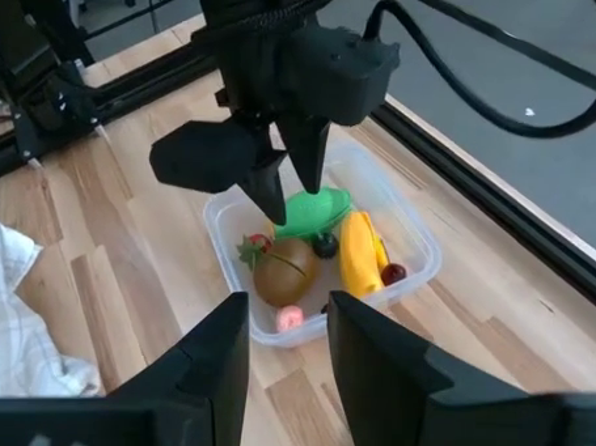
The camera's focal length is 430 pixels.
How far does the arm still need to advance before the fingertips are even with the yellow toy banana?
=> 25.6 centimeters
Compute the lateral displacement of the yellow toy banana from the center of the fingertips.
=> 8.8 centimeters right
